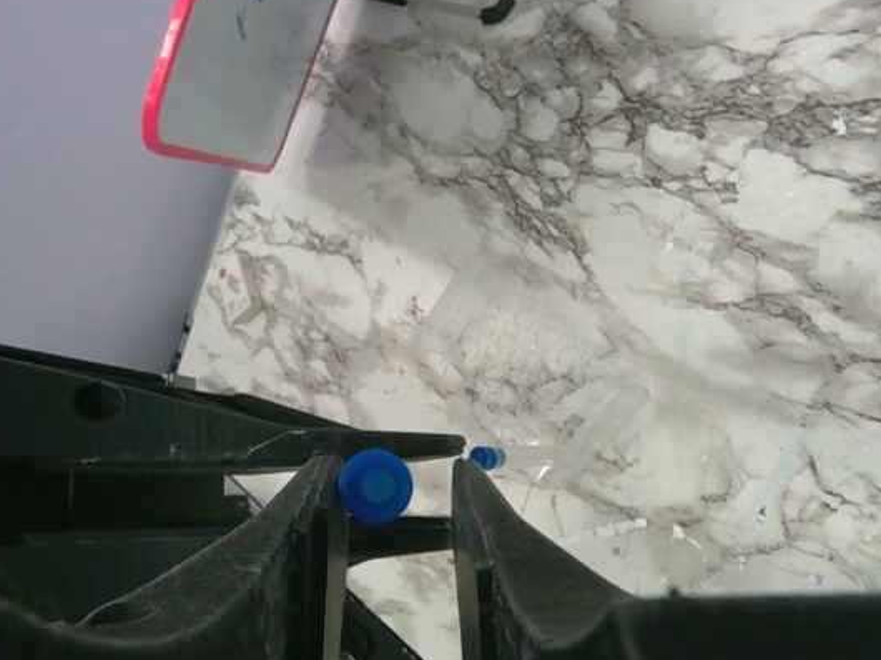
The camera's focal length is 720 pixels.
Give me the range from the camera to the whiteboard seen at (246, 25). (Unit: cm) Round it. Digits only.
36
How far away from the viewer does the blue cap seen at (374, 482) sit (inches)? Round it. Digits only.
5
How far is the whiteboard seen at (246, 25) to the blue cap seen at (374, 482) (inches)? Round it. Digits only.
12
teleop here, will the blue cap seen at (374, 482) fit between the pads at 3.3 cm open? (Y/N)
Y
